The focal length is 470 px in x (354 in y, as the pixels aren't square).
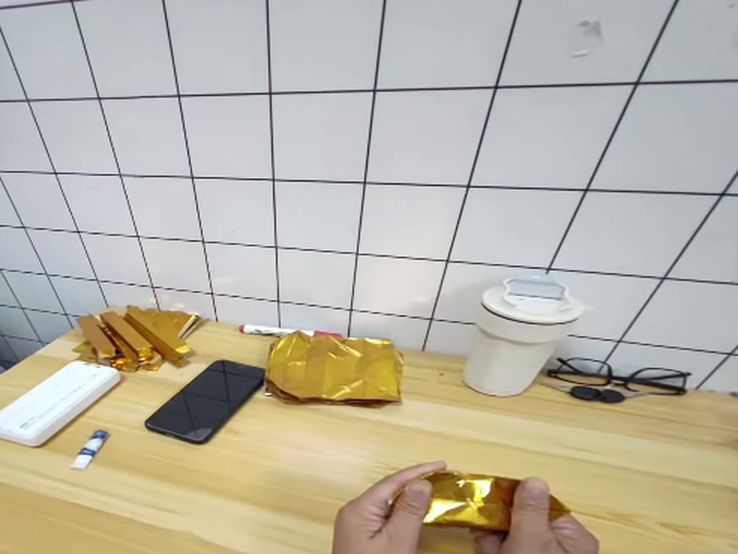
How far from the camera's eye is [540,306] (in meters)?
0.497

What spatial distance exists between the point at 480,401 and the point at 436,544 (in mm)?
227

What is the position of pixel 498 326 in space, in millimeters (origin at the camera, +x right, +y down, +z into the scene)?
(128, 69, 517)

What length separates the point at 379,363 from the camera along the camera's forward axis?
572 millimetres

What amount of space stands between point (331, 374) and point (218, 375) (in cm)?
13.7

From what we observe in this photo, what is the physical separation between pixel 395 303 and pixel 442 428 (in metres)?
0.207

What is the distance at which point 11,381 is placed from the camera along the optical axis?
0.488 meters

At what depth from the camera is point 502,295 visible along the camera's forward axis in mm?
504

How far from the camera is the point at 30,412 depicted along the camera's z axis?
40.3 cm

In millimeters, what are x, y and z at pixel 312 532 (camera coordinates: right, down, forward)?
(-40, 270, 335)

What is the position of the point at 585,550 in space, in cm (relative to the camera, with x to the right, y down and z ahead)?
(13.9, 22.6, 28.9)

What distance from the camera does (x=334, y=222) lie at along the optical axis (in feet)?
1.866

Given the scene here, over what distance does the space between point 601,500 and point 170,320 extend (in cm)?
58.4

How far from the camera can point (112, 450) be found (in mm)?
396

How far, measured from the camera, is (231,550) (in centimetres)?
30.6

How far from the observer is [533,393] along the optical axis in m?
0.565

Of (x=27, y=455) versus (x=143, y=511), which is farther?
(x=27, y=455)

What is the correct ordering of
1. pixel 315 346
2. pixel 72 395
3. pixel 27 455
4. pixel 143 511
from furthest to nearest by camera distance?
pixel 315 346
pixel 72 395
pixel 27 455
pixel 143 511

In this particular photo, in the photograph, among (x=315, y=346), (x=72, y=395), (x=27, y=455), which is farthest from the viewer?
(x=315, y=346)

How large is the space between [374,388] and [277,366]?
121 mm

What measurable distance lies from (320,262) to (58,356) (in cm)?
38.3

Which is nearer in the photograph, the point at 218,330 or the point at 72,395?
the point at 72,395

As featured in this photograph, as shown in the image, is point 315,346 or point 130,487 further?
point 315,346
